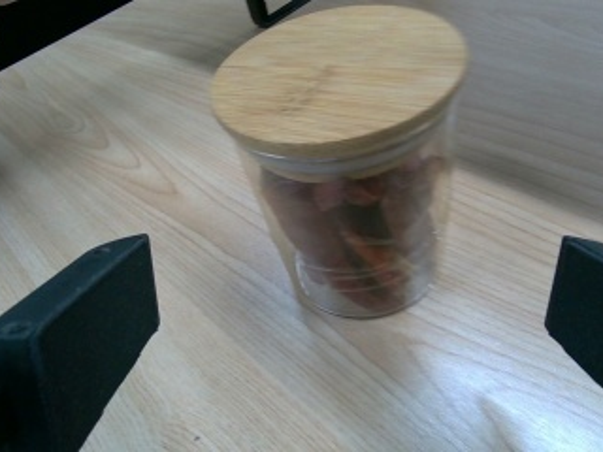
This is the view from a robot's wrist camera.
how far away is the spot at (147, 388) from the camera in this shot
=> 12 centimeters
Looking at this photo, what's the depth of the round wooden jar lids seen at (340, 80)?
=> 8 centimeters
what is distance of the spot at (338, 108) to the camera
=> 8 centimeters
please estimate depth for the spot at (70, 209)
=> 19 centimeters
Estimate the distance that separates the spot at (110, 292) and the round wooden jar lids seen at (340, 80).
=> 6 centimeters
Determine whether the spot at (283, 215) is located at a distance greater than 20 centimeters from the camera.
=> no
